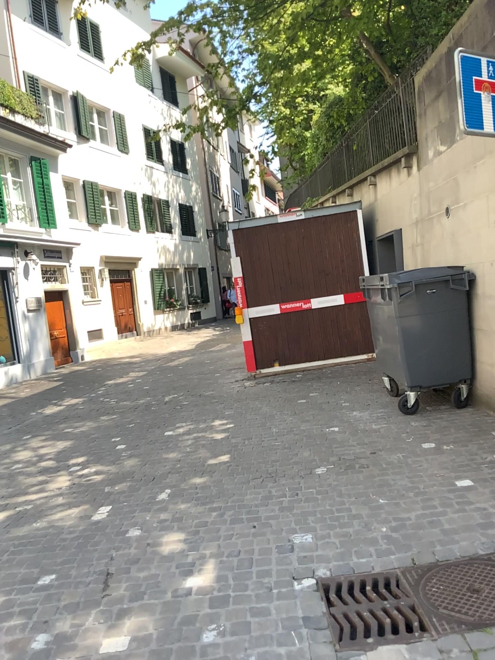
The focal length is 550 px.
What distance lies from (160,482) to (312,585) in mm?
1928

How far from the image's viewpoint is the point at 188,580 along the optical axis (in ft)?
8.81

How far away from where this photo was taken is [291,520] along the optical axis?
3.21 m

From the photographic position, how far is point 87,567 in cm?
295

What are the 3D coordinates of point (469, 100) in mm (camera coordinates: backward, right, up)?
(-3723, 1495, 1541)

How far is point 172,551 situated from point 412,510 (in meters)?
1.37

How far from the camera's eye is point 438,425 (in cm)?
460

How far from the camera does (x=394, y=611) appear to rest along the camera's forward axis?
2.27 m

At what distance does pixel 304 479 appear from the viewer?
384cm

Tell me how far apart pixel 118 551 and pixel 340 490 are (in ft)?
4.67

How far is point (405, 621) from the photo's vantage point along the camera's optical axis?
219 centimetres

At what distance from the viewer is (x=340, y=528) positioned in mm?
3041

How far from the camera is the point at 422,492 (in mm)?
3344

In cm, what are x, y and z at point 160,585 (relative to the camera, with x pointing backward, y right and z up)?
(-267, -43, -125)

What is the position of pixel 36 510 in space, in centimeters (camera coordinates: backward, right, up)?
(-393, -152, -130)
